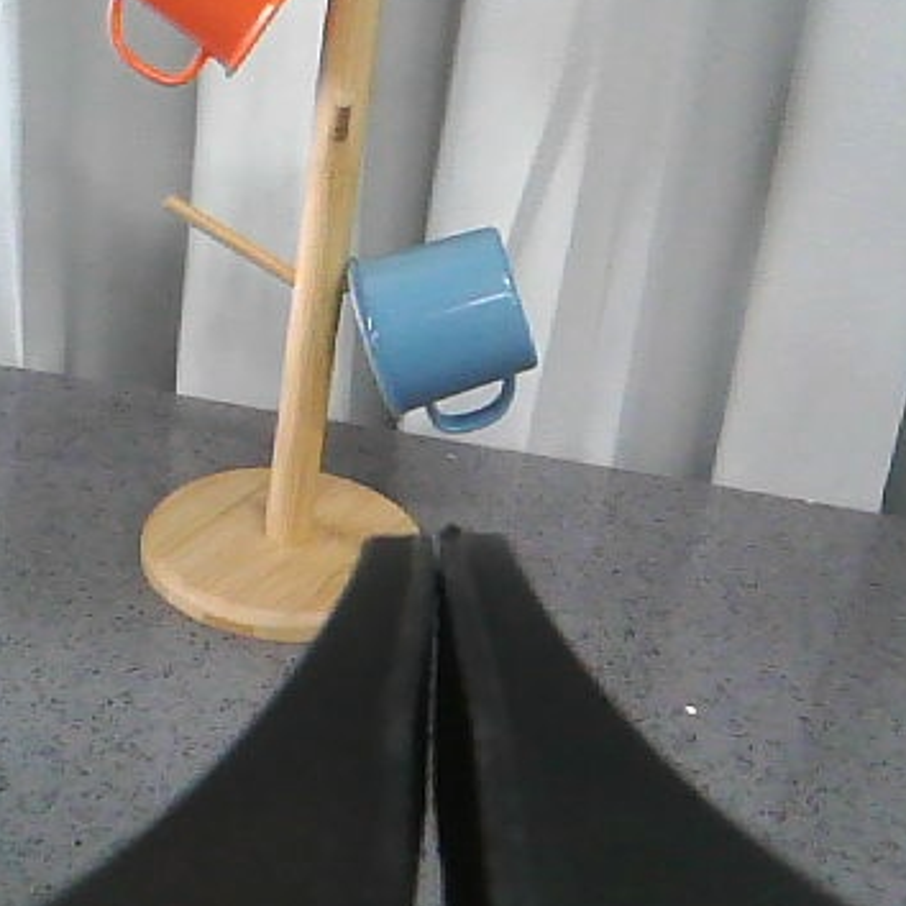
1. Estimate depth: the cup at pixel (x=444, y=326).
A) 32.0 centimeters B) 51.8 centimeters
B) 51.8 centimeters
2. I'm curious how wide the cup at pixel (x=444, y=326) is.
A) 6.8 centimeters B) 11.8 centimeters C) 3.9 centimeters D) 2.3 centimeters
A) 6.8 centimeters
